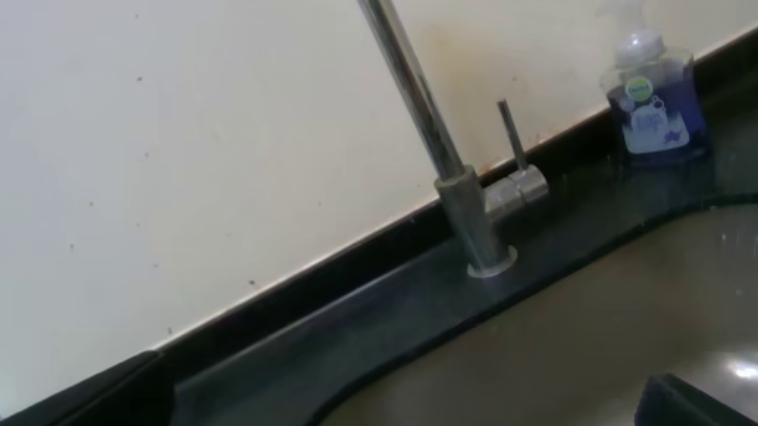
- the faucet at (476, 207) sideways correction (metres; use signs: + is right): 0.032
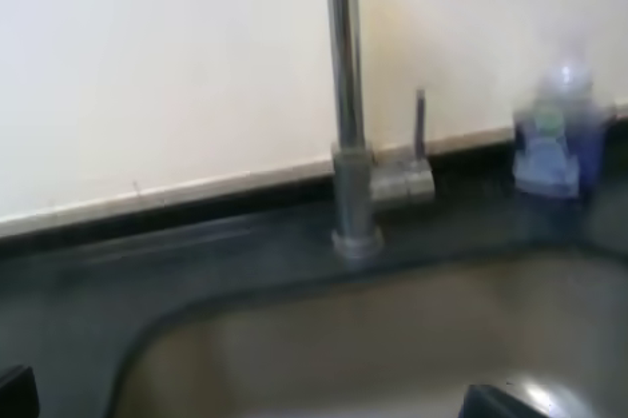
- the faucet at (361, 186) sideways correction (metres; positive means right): 0.072
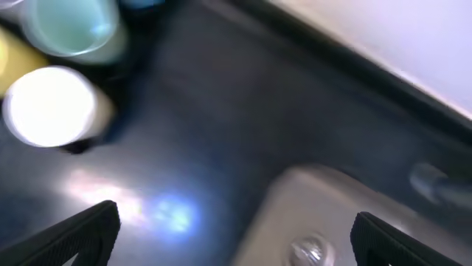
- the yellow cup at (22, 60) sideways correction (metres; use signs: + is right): -0.212
